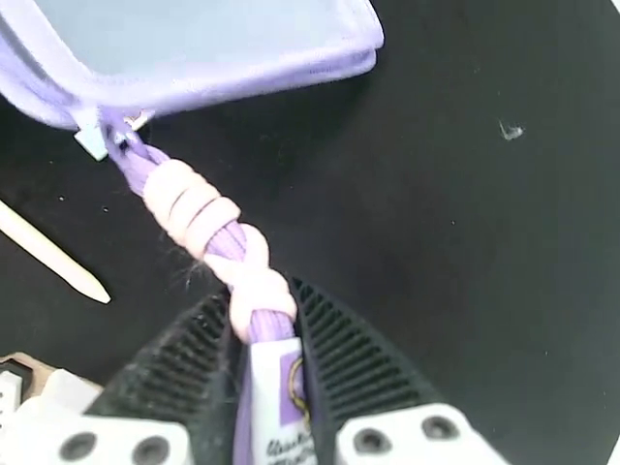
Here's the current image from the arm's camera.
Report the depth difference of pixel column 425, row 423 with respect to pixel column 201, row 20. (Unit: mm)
-181
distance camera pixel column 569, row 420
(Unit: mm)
384
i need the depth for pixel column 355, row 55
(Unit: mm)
295
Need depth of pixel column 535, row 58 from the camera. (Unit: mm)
361
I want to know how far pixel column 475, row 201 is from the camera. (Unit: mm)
345
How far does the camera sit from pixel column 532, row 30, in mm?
359
